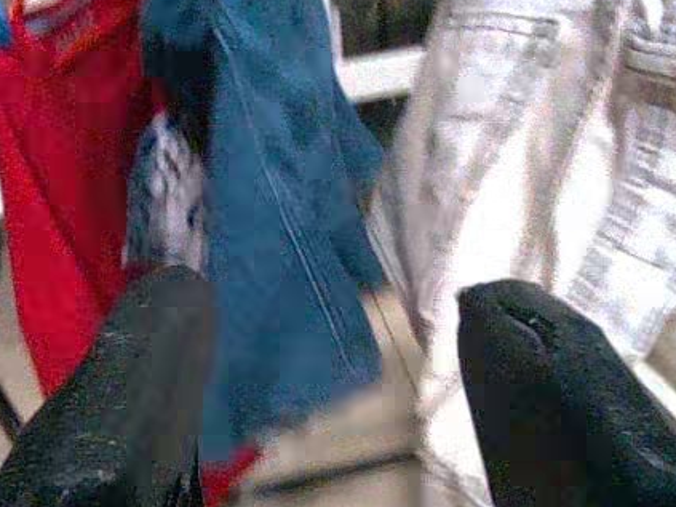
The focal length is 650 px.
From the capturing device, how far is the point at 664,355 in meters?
0.343

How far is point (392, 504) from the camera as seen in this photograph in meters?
0.864

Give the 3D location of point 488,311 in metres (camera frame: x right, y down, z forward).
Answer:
(0.021, 0.008, 0.093)

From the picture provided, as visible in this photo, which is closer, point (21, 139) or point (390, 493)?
point (21, 139)

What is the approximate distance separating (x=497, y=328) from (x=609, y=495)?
2.8 cm

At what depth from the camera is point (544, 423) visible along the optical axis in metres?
0.076

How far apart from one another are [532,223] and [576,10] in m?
0.116

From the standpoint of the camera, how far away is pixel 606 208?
339 millimetres

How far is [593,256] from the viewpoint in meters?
0.341

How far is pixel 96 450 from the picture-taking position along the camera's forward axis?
60 millimetres

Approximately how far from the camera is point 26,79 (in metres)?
0.443

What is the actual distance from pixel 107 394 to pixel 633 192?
0.317 metres

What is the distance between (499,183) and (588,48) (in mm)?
87

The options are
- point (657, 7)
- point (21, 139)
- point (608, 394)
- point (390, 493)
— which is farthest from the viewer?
point (390, 493)

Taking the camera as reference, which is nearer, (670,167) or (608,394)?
(608,394)

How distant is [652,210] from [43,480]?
32.3 cm

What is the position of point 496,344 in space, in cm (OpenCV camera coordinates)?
(2.1, 1.3, 9.0)

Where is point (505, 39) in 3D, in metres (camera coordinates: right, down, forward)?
(0.097, -0.125, 0.384)

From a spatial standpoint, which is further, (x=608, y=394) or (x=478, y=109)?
(x=478, y=109)

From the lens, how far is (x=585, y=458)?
6.8 centimetres

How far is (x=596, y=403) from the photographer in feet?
0.228

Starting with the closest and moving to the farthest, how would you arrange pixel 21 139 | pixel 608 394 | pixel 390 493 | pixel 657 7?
pixel 608 394, pixel 657 7, pixel 21 139, pixel 390 493
